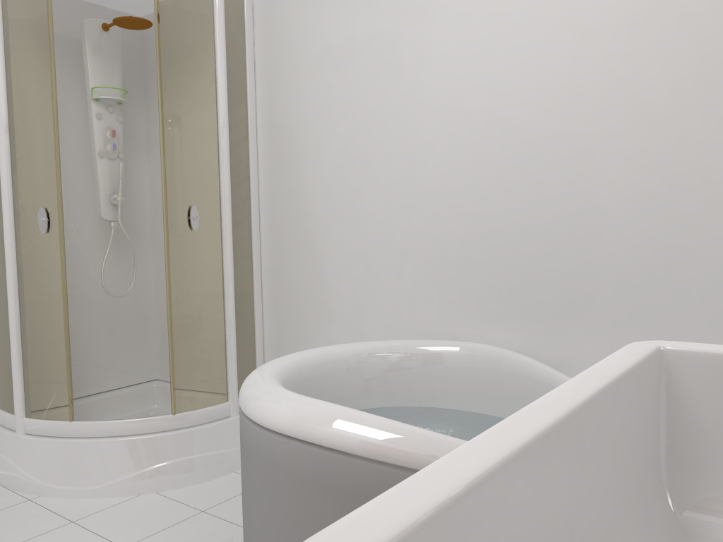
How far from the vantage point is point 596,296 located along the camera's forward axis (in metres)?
2.04

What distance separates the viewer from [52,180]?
8.13 ft

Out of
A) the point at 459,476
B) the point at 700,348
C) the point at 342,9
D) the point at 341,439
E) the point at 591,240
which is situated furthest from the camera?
the point at 342,9

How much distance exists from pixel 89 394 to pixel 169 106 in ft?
5.17

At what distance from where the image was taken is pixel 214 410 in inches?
107

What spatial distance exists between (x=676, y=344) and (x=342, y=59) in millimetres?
2158

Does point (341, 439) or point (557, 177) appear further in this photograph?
point (557, 177)

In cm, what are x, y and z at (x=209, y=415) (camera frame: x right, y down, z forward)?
(-66, 62, 270)

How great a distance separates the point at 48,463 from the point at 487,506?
2643mm

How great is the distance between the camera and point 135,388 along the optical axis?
3347 mm

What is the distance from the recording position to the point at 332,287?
2709 mm

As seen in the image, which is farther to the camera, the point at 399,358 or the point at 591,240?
the point at 399,358

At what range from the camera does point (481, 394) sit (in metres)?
2.13

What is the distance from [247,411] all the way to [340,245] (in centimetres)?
117

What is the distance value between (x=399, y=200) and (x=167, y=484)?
150cm

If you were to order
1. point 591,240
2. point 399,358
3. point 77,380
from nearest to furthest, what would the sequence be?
1. point 591,240
2. point 399,358
3. point 77,380

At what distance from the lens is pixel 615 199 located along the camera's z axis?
1981mm

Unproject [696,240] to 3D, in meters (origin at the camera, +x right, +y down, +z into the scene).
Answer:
(0.99, -0.09, 1.85)

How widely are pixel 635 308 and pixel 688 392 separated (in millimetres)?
1366

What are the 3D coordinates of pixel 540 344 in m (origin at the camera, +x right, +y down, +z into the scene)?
(0.62, 0.25, 2.16)

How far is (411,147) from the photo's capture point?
95.4 inches

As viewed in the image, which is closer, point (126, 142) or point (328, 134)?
point (328, 134)

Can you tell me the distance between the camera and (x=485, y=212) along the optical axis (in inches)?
88.7
